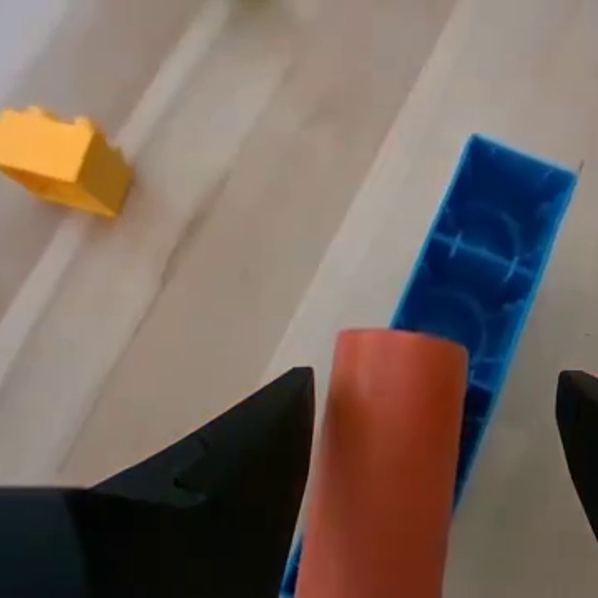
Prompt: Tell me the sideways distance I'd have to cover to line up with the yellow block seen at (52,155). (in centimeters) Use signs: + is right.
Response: -12.0

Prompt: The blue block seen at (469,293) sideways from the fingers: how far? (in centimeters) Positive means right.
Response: 1.6

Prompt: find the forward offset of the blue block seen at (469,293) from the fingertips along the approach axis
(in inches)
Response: 1.9

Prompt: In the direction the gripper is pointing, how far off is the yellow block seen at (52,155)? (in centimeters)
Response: 8.9

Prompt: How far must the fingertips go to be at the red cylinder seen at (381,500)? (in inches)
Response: 0.9

